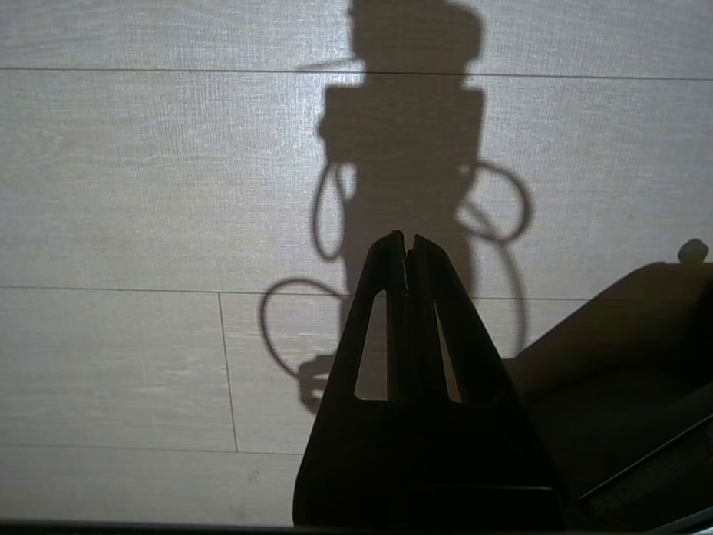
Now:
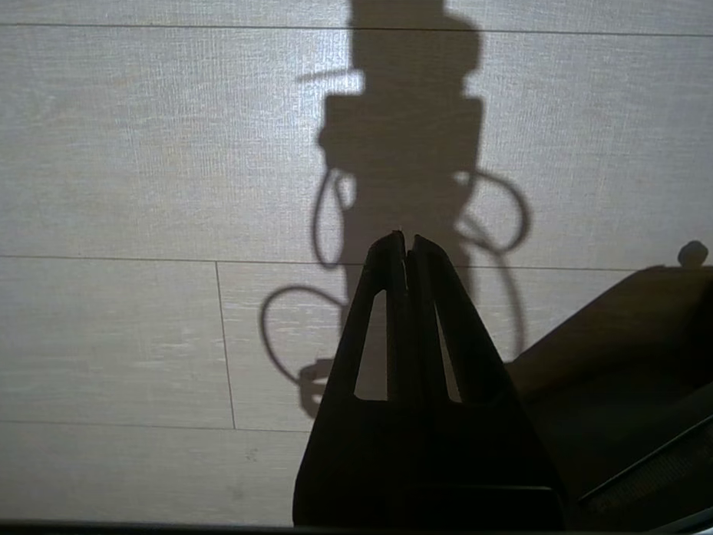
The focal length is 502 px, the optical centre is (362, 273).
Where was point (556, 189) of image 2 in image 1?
[550, 224]
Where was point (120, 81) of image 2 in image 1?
[126, 122]
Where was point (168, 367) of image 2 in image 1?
[172, 392]
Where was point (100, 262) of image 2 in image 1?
[106, 293]
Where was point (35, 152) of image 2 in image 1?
[43, 188]
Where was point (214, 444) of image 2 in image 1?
[217, 466]
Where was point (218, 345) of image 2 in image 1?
[221, 372]
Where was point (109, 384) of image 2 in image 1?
[114, 408]
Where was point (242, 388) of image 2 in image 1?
[244, 413]
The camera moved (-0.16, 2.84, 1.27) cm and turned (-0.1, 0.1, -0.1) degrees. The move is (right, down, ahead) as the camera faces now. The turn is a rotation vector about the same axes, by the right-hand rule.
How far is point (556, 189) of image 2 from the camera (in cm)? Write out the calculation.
Same point in image 1: (550, 224)
Lens distortion: small
Without the rotation = (550, 224) rotated by (0.1, -0.1, 0.1) degrees = (549, 223)
Shift in y = 223 - 189 = 34 px
Pixels from centre = 223 - 273 = -50 px
Depth = (focal length * move down - pixels from centre * move ahead) / shift = (502 * 2.84 - (-50) * 1.27) / 34 = (1425.68 - (-63.5)) / 34 = 1489.18 / 34 = 43.8 cm
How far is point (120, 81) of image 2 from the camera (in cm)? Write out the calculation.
Same point in image 1: (126, 122)
Lens distortion: small
Without the rotation = (126, 122) rotated by (0.1, -0.1, 0.1) degrees = (125, 121)
Shift in y = 121 - 81 = 40 px
Pixels from centre = 121 - 273 = -152 px
Depth = (focal length * move down - pixels from centre * move ahead) / shift = (502 * 2.84 - (-152) * 1.27) / 40 = (1425.68 - (-193.04)) / 40 = 1618.72 / 40 = 40.5 cm
